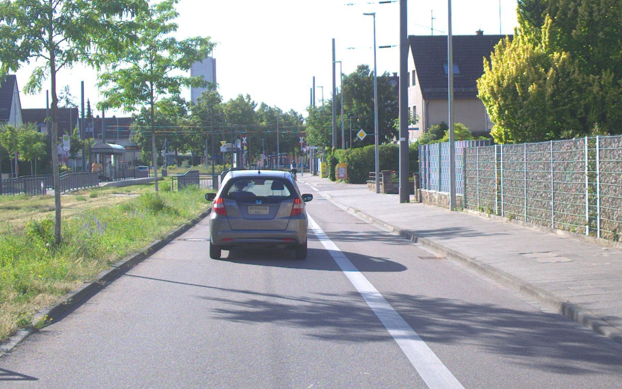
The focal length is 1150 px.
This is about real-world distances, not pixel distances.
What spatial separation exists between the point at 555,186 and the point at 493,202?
7.08 meters

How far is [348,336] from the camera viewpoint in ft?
35.9

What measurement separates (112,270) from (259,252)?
323 cm

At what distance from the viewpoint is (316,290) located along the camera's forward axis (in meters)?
14.9

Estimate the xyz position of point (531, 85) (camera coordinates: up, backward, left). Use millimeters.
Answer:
(2870, -30550, -5862)

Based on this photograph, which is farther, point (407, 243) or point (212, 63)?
point (212, 63)

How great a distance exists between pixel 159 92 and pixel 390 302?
1908 cm

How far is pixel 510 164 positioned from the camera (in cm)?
2863

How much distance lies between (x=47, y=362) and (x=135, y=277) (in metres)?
6.90

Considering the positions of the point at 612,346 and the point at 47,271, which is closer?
the point at 612,346

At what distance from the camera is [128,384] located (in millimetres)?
8509

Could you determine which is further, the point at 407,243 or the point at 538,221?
the point at 538,221

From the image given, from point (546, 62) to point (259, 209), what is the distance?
14929mm

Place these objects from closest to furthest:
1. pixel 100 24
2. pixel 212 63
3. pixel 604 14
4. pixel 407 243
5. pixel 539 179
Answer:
pixel 100 24
pixel 407 243
pixel 539 179
pixel 604 14
pixel 212 63

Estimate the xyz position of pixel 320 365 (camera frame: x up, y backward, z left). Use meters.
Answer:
(-1.39, -9.42, -0.08)

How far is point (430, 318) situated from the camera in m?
12.3

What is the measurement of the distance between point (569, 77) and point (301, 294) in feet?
59.6

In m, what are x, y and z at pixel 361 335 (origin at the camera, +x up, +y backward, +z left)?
(-1.35, -11.13, -0.49)

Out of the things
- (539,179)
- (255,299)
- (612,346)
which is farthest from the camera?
(539,179)

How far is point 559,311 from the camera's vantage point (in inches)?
514

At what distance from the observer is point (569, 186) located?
22.9 m

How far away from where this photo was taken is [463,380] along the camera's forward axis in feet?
28.7

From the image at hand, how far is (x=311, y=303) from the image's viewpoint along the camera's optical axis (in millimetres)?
13505
